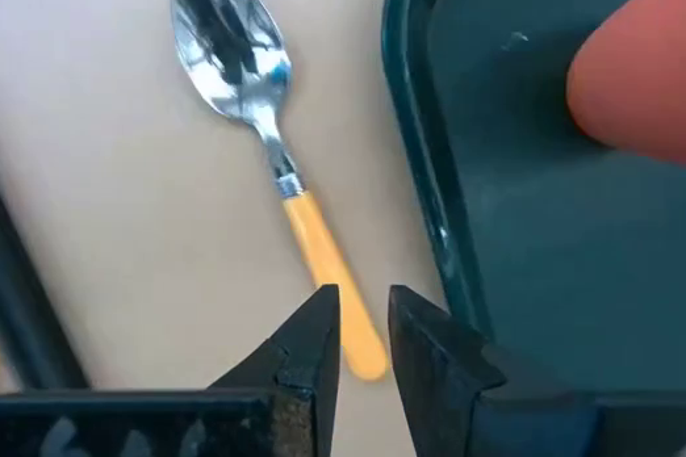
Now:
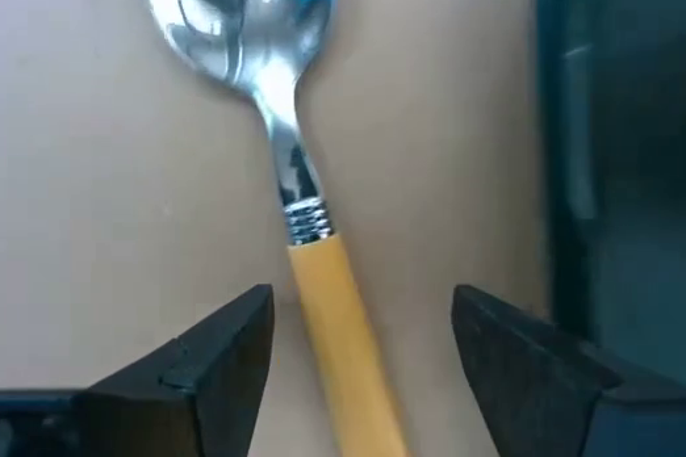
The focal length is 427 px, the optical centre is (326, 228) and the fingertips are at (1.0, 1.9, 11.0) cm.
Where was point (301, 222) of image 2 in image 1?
[287, 186]
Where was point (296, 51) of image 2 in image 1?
[277, 101]
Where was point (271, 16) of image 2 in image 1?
[258, 82]
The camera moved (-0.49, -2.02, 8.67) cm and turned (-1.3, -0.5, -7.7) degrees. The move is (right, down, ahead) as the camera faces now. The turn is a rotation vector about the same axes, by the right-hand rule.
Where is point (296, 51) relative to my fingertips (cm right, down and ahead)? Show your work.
Same point in image 1: (277, 101)
Lens distortion: small
Corrected for the turn = (277, 101) rotated by (1.3, 0.5, 7.7) degrees = (299, 85)
Shift in y = 85 - 51 = 34 px
Pixels from centre = 85 - 228 = -143 px
Depth = (focal length * move down - pixels from centre * move ahead) / shift = (427 * (-2.02) - (-143) * 8.67) / 34 = (-862.54 - (-1239.81)) / 34 = 377.27 / 34 = 11.1 cm
Right of the camera = (x - centre x) * depth / focal length = (296 - 326) * 11.1 / 427 = -0.8 cm
Down from the camera = (y - centre y) * depth / focal length = (51 - 228) * 11.1 / 427 = -4.6 cm
Offset = (right, down, depth) - fingertips = (-0.8, -4.6, 11.1) - (1.0, 1.9, 11.0) = (-1.8, -6.5, 0.1) cm
Between the fingers? no
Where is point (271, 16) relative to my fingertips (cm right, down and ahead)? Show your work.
Same point in image 1: (258, 82)
Lens distortion: small
Corrected for the turn = (258, 82) rotated by (1.3, 0.5, 7.7) degrees = (282, 64)
Shift in y = 64 - 16 = 48 px
Pixels from centre = 64 - 228 = -164 px
Depth = (focal length * move down - pixels from centre * move ahead) / shift = (427 * (-2.02) - (-164) * 8.67) / 48 = (-862.54 - (-1421.88)) / 48 = 559.34 / 48 = 11.7 cm
Right of the camera = (x - centre x) * depth / focal length = (271 - 326) * 11.7 / 427 = -1.5 cm
Down from the camera = (y - centre y) * depth / focal length = (16 - 228) * 11.7 / 427 = -5.8 cm
Offset = (right, down, depth) - fingertips = (-1.5, -5.8, 11.7) - (1.0, 1.9, 11.0) = (-2.5, -7.7, 0.7) cm
Between the fingers? no
